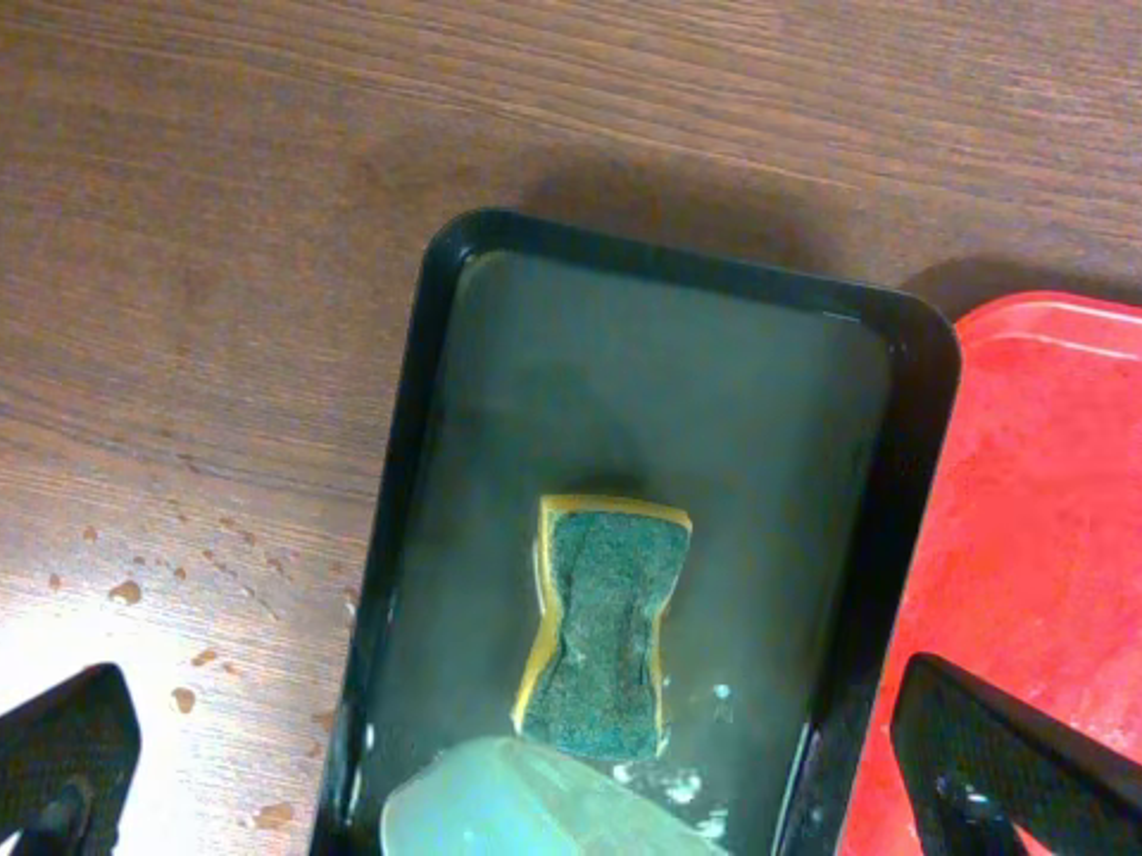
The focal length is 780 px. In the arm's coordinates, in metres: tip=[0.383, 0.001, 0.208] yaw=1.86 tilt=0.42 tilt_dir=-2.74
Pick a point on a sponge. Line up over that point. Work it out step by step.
Sponge: at (605, 631)
Spot straight below the gripper: (545, 500)
Offset right in the image ≈ 0.022 m
Offset up in the image ≈ -0.047 m
Image right, in the arm's axes = (cos(yaw), sin(yaw)) = (cos(1.86), sin(1.86)) = (-0.285, 0.958)
Image up, in the arm's axes = (-sin(yaw), cos(yaw)) = (-0.958, -0.285)
Move = offset right × image right + offset up × image up = 0.022 × (-0.285, 0.958) + (-0.047) × (-0.958, -0.285) = (0.039, 0.034) m
New position = tip + move = (0.383, 0.001) + (0.039, 0.034) = (0.422, 0.035) m
Length of the move = √(0.039² + 0.034²) = 0.052 m
Lined up before moving (within 0.02 m)? 0.052 ≥ 0.02, so no
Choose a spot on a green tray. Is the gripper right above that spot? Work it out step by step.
Green tray: at (436, 357)
Spot straight below the gripper: (545, 500)
Offset right in the image ≈ -0.043 m
Offset up in the image ≈ 0.055 m
Image right, in the arm's axes = (cos(yaw), sin(yaw)) = (cos(1.86), sin(1.86)) = (-0.285, 0.958)
Image up, in the arm's axes = (-sin(yaw), cos(yaw)) = (-0.958, -0.285)
Move = offset right × image right + offset up × image up = -0.043 × (-0.285, 0.958) + 0.055 × (-0.958, -0.285) = (-0.040, -0.057) m
New position = tip + move = (0.383, 0.001) + (-0.040, -0.057) = (0.343, -0.056) m
Length of the move = √((-0.040)² + (-0.057)²) = 0.070 m
Lined up (within 0.02 m)? 0.070 ≥ 0.02, so no
